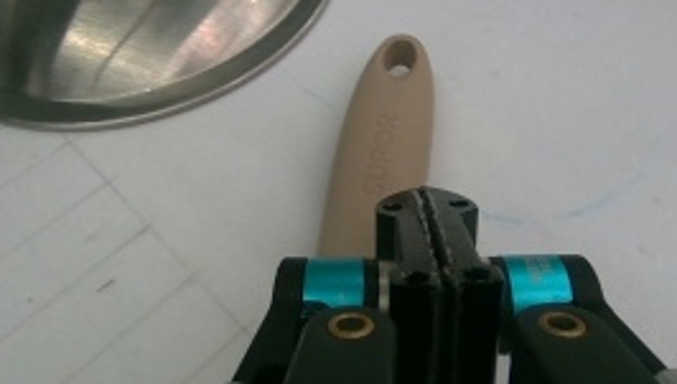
Input: Going by depth from the camera, is the spot at column 179, row 382 the nearer one relative to the spot at column 87, row 62?
Output: Yes.
Input: how far away is the spot at column 517, row 245 from the spot at column 166, row 314
Output: About 85 mm.
Input: Let me check the distance from the spot at column 87, row 62 to the spot at column 179, row 382.
Output: About 100 mm.
Input: What's farther from the viewpoint: the spot at column 627, row 47 or the spot at column 166, row 314?
Output: The spot at column 627, row 47.
Input: What is the range offset of the spot at column 533, row 242 behind the spot at column 487, row 293?
Output: About 61 mm.
Input: Calculate the distance from the spot at column 627, row 47 to the spot at column 533, row 242.
Output: About 78 mm.
Input: What's the distance to the spot at column 517, row 245 from the camera position?
Output: About 133 mm.
